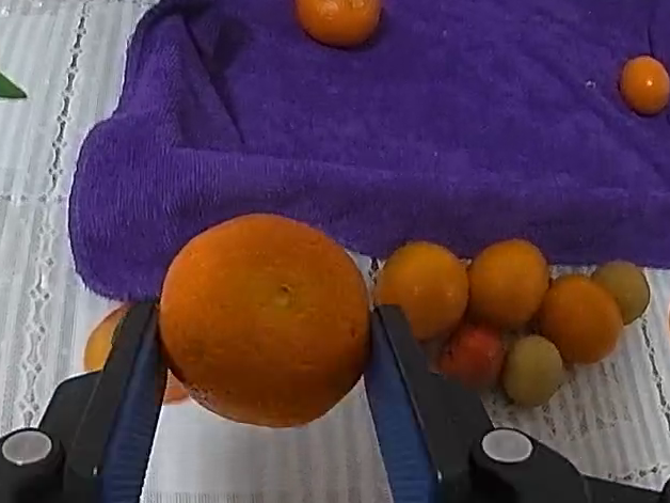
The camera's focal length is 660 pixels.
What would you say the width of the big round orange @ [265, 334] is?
About 3.7 cm.
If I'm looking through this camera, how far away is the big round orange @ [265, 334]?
Maybe 10.7 cm.
